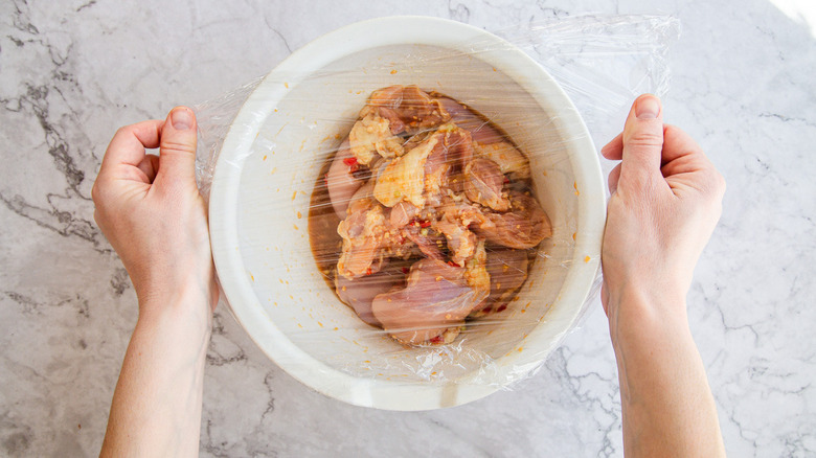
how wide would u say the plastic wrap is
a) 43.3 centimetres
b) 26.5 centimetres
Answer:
b
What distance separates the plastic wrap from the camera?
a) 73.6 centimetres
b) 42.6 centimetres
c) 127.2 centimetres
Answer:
b
